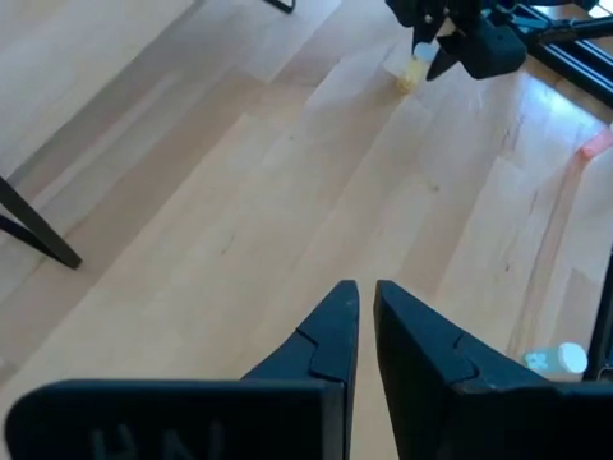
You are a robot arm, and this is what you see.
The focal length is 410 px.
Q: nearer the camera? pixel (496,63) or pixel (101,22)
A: pixel (101,22)
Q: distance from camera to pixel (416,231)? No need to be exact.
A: 45 cm
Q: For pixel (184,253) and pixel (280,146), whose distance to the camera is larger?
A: pixel (280,146)
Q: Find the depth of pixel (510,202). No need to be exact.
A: 49 cm
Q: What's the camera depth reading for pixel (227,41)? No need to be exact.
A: 50 cm
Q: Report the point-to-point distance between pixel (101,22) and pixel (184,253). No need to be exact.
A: 20 cm
